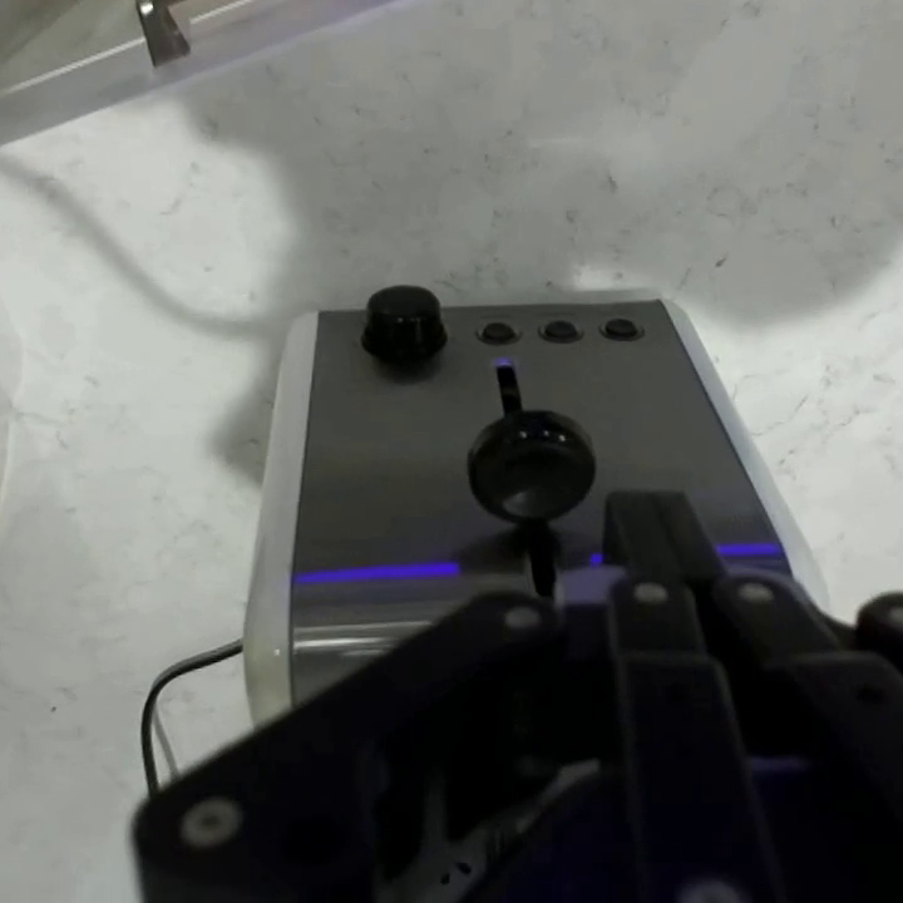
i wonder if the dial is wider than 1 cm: Yep
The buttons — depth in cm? About 32 cm
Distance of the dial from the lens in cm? About 30 cm
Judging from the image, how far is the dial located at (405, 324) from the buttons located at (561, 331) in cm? About 6 cm
